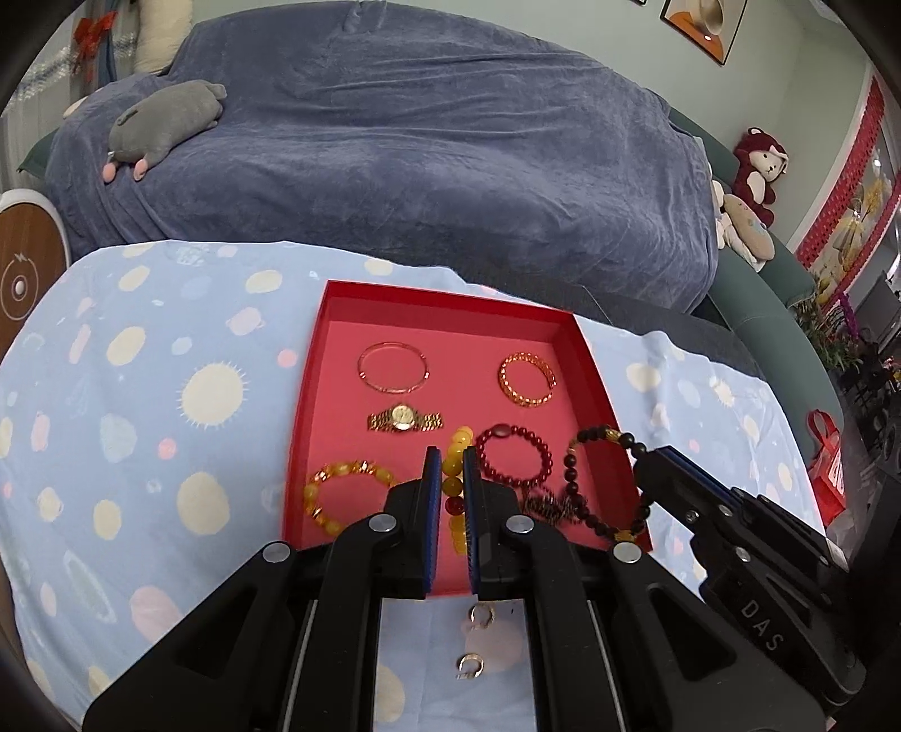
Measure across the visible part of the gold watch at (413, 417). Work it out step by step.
Real size ≈ 5.8 cm
Edge pixels: (368, 417), (441, 417)
Size in the image = 441 - 368 = 73 px
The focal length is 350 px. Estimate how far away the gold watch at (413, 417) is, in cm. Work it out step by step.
Depth = focal length × real size / size in the image = 350 × 5.8 / 73 = 27.8 cm
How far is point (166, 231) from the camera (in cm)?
60.2
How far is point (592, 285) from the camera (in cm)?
93.4
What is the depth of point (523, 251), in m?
0.84
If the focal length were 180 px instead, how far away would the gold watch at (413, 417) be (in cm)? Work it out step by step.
Depth = focal length × real size / size in the image = 180 × 5.8 / 73 = 14.3 cm
